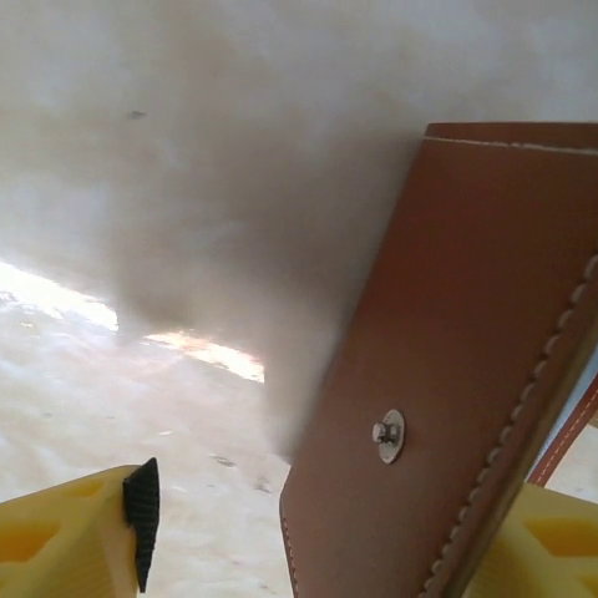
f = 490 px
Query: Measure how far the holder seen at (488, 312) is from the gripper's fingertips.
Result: 0.050 m
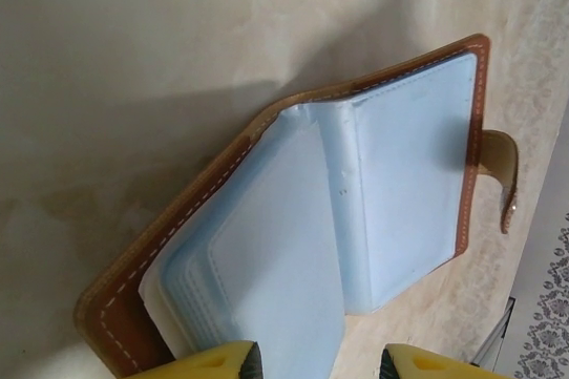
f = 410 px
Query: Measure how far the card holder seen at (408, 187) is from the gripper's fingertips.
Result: 0.078 m
